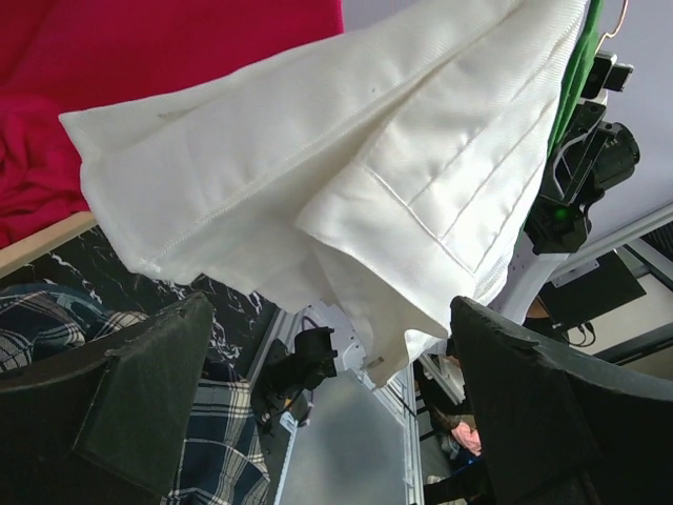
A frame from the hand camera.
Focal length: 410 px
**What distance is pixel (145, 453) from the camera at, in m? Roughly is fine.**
Looks like 0.10 meters.

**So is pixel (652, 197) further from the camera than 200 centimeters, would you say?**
no

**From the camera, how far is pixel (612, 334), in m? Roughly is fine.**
I'd say 3.90 meters.

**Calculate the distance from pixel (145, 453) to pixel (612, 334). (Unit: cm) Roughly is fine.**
Around 471 centimeters.

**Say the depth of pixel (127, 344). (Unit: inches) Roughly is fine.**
Roughly 4 inches from the viewpoint.

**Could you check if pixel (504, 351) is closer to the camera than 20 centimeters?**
yes

